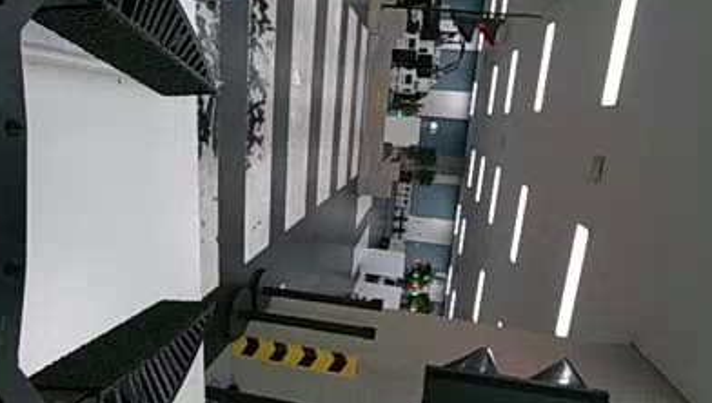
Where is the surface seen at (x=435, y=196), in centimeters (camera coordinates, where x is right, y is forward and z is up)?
(253.2, 1264.2, 14.7)

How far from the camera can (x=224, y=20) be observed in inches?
77.69

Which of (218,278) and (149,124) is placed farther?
(218,278)

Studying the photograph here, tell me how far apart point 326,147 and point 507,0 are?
7.194 meters

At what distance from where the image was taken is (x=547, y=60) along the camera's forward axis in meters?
5.616

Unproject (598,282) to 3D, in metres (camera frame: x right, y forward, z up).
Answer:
(2.122, 3.426, -0.709)

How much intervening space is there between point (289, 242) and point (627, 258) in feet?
8.838

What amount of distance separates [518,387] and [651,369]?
1.623m

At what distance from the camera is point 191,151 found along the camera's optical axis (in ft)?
1.766

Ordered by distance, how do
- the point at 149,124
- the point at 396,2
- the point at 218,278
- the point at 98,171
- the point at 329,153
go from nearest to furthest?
the point at 98,171
the point at 149,124
the point at 218,278
the point at 329,153
the point at 396,2

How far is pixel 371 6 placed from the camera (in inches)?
228.89

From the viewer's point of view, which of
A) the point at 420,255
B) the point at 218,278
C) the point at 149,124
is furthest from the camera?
the point at 420,255

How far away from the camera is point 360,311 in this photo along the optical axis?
3.119m

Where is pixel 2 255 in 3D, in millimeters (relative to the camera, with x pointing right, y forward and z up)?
(-106, 117, -16)

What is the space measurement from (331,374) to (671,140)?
2.733 meters

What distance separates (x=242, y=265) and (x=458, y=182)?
10.771 m

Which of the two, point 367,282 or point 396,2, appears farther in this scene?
point 367,282

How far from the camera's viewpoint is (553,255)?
4.627m

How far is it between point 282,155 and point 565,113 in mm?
3600

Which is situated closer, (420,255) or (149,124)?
(149,124)

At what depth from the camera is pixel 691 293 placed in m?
2.300

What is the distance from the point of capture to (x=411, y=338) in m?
2.717

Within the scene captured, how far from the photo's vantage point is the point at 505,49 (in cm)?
884.9
